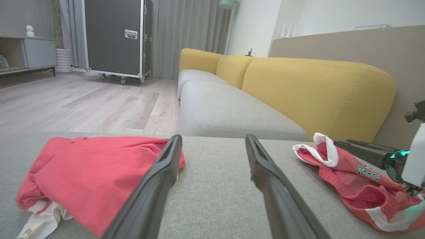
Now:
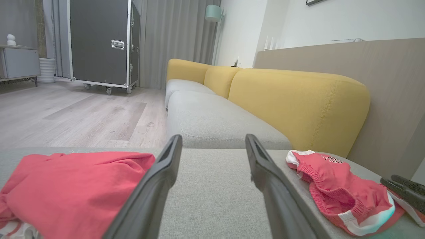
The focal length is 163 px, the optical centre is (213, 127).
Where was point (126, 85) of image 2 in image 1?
[139, 75]
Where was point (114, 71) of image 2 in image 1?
[127, 61]
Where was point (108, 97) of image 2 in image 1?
[122, 87]
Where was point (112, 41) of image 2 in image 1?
[125, 31]
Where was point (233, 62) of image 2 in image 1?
[247, 51]
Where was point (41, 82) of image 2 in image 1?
[58, 72]
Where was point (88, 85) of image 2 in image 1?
[103, 75]
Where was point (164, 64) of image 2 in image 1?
[176, 54]
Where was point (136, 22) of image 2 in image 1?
[149, 11]
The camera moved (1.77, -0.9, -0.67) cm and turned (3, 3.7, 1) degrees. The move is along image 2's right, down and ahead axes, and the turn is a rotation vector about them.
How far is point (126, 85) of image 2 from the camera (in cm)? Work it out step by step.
Same point in image 1: (139, 75)
Lens distortion: small
Without the rotation = (139, 75) rotated by (-3, -3.7, -1) degrees = (126, 84)
Parallax in y = 84 − 85 = -1 px, too small to triangulate
Estimated depth ≈ 228.3 cm
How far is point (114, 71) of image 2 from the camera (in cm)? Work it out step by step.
Same point in image 1: (127, 61)
Lens distortion: small
Without the rotation = (127, 61) rotated by (-3, -3.7, -1) degrees = (114, 70)
Parallax in y = 70 − 71 = -1 px, too small to triangulate
Estimated depth ≈ 218.6 cm
